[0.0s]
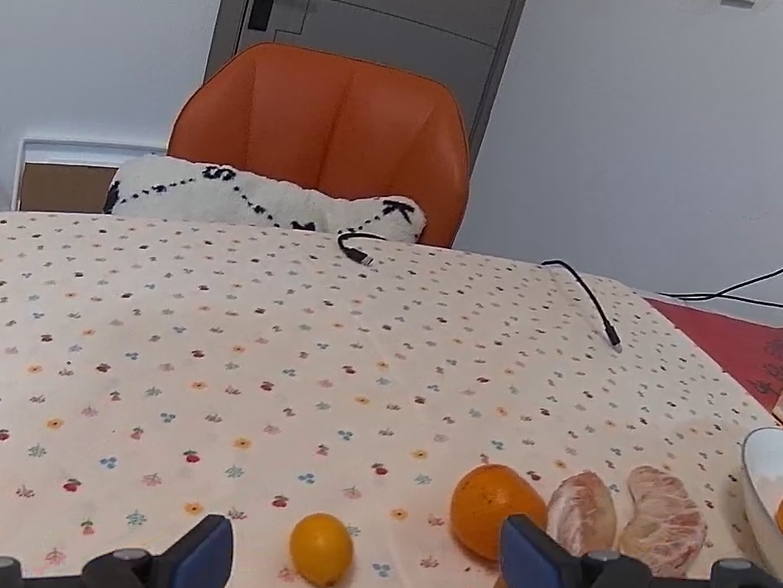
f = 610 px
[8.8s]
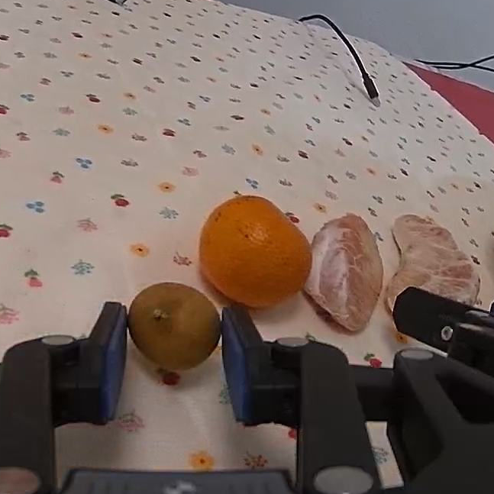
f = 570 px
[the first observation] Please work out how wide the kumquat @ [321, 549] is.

2.4 cm

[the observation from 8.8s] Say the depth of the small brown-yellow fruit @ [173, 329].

14.9 cm

